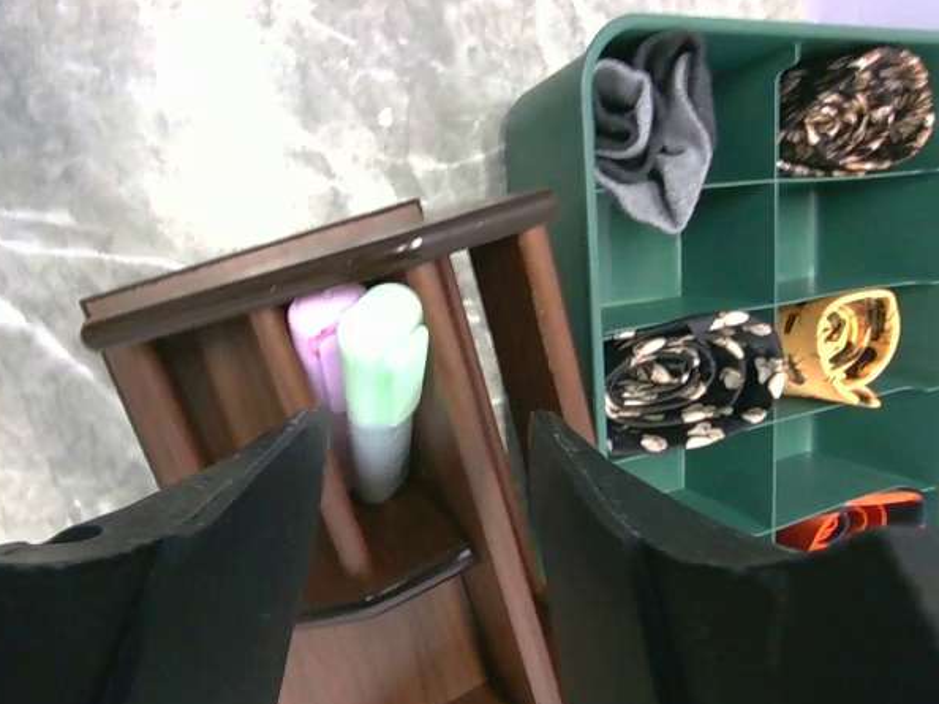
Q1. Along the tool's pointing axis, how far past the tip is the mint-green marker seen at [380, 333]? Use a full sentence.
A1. For the fingertips to be even with the mint-green marker seen at [380, 333], the arm must advance 19 millimetres.

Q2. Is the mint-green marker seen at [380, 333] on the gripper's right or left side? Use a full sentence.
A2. To center on the mint-green marker seen at [380, 333], the arm must translate left.

